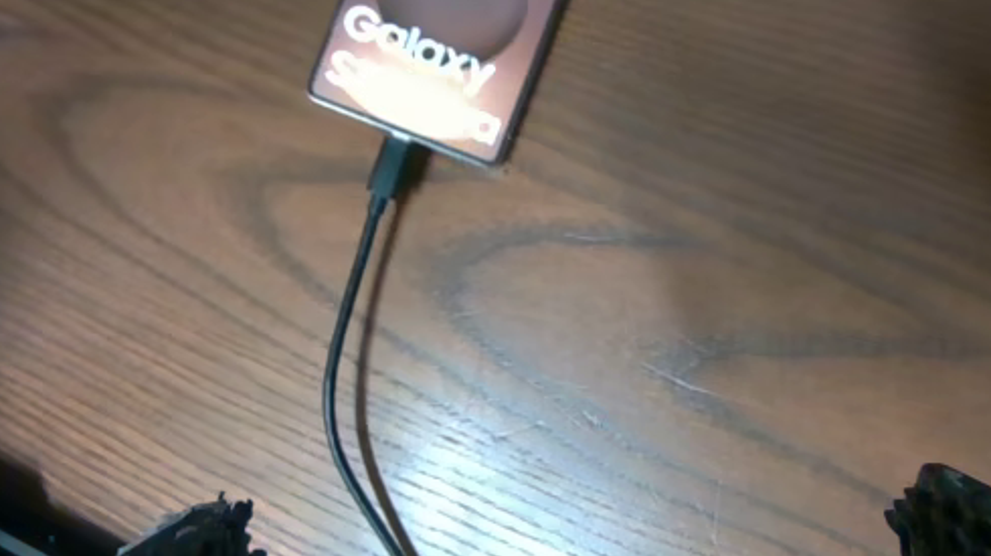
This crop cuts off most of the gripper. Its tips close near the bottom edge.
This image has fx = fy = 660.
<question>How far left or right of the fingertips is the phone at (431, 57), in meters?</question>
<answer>left 0.049 m</answer>
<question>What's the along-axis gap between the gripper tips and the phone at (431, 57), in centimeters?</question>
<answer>20.3 cm</answer>
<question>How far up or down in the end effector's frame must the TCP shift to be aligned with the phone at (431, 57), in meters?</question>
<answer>up 0.053 m</answer>
